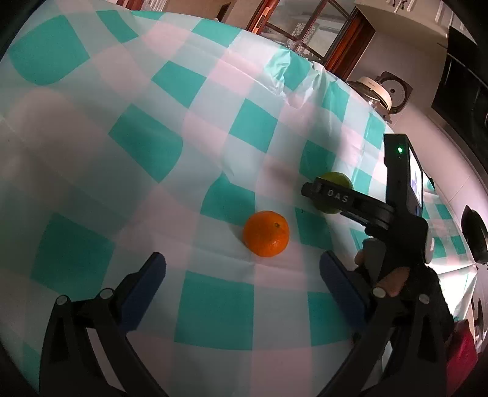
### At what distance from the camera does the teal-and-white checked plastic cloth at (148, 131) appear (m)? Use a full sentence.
Seen from the camera, the teal-and-white checked plastic cloth at (148, 131) lies at a depth of 0.114 m.

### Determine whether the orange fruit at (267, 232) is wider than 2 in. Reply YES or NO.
NO

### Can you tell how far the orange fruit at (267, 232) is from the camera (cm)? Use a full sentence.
From the viewpoint of this photo, the orange fruit at (267, 232) is 15.2 cm away.

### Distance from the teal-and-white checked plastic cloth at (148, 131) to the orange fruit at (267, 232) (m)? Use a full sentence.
Measured point to point, the orange fruit at (267, 232) and the teal-and-white checked plastic cloth at (148, 131) are 0.119 m apart.

